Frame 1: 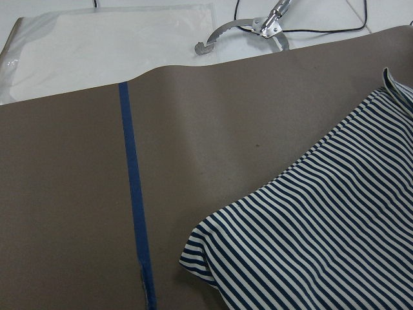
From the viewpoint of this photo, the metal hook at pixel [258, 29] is 499 mm away.
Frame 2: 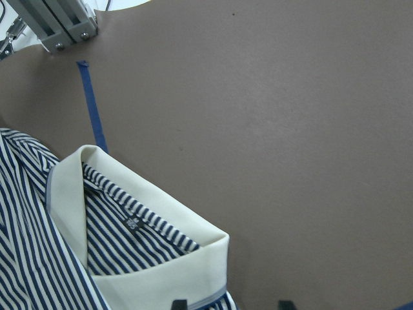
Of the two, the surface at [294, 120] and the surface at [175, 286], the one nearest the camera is the surface at [175, 286].
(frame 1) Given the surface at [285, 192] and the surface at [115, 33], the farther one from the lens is the surface at [115, 33].
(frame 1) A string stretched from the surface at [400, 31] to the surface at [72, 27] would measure 507 mm.
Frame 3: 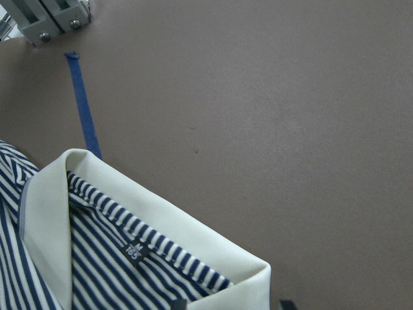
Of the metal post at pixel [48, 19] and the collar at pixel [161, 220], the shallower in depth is the collar.
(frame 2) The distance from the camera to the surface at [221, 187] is 263 mm.
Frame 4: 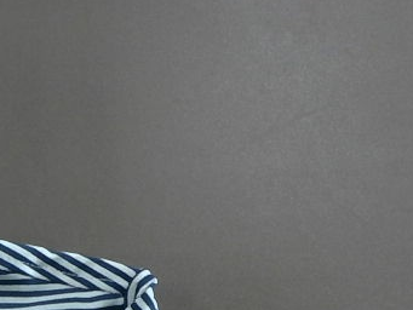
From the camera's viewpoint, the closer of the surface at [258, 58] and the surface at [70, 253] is the surface at [70, 253].
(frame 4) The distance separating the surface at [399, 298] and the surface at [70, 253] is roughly 164 mm.
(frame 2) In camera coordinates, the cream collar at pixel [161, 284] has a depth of 232 mm.
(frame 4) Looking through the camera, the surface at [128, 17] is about 338 mm away.
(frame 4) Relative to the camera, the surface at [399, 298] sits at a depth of 274 mm.
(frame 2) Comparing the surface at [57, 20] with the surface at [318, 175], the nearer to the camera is the surface at [318, 175].
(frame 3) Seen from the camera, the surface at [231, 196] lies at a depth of 202 mm.
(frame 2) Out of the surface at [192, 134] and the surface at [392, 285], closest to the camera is the surface at [392, 285].
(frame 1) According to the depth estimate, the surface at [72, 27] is 530 mm from the camera.
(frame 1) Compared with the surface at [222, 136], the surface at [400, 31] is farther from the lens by 65 mm.
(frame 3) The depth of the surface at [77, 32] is 306 mm.
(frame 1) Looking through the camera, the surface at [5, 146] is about 300 mm away.
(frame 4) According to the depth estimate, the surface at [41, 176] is 298 mm from the camera.
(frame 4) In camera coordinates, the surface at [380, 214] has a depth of 291 mm.
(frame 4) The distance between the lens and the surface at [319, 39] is 333 mm.
